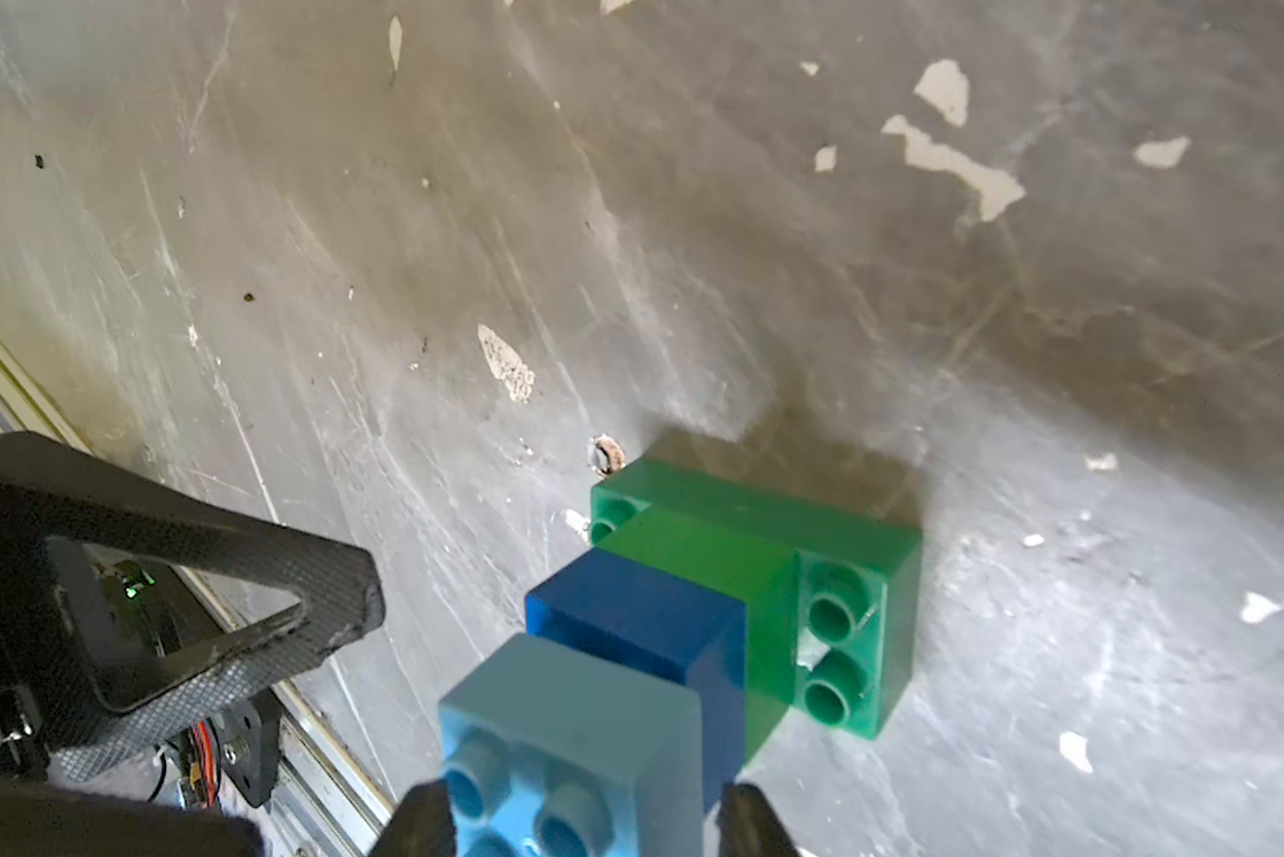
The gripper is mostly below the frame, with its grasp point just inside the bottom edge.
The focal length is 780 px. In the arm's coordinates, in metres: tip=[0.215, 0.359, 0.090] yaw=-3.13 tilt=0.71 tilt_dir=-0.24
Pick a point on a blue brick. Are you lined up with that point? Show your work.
Blue brick: pixel (547, 752)
Spot straight below the gripper: (573, 828)
Gap right in the picture ≈ -0.003 m
Gap up in the picture ≈ 0.009 m
Picture right, in the arm's axes = (cos(yaw), sin(yaw)) = (cos(-3.13), sin(-3.13)) = (-1.000, -0.012)
Picture up, in the arm's axes = (-sin(yaw), cos(yaw)) = (0.012, -1.000)
Move = gap right × picture right + gap up × picture up = -0.003 × (-1.000, -0.012) + 0.009 × (0.012, -1.000) = (0.003, -0.009) m
Target = tip + move = (0.215, 0.359) + (0.003, -0.009) = (0.218, 0.350) m
Length of the move = √(0.003² + (-0.009)²) = 0.009 m
Lined up (within 0.02 m)? 0.009 < 0.02, so yes
